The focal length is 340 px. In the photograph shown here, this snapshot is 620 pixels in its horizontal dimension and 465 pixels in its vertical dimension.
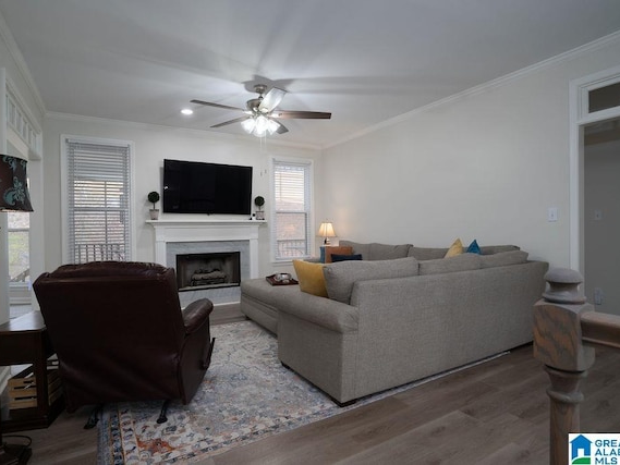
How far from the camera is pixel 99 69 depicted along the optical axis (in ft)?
11.0

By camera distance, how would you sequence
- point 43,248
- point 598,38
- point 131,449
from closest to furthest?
point 131,449 → point 598,38 → point 43,248

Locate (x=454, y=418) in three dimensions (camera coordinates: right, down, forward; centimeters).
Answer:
(89, 114, 208)

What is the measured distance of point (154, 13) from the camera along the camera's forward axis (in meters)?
2.51

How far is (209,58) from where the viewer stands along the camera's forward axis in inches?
125

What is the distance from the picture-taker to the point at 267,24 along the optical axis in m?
2.69

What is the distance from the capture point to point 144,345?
1.96 m

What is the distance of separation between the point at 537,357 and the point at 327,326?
154 centimetres

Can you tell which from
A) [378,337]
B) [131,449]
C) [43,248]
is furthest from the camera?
[43,248]

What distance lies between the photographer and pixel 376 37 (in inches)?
115

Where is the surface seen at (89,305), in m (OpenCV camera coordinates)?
(-1.21, 0.40, 1.82)

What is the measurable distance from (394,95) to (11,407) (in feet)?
15.1

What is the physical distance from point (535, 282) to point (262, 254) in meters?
4.12

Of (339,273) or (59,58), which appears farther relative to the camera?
(59,58)

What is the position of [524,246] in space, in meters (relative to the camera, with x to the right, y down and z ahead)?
(2.26, 0.15, 3.60)

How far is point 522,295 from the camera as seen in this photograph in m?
3.15

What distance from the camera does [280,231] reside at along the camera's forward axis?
626cm

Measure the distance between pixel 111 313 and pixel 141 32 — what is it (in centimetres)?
231

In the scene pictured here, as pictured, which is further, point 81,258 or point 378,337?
point 81,258

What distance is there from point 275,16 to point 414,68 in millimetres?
1619

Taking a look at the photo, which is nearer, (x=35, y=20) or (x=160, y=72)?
(x=35, y=20)

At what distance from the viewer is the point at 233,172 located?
5.69 m

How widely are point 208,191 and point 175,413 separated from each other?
12.7 feet
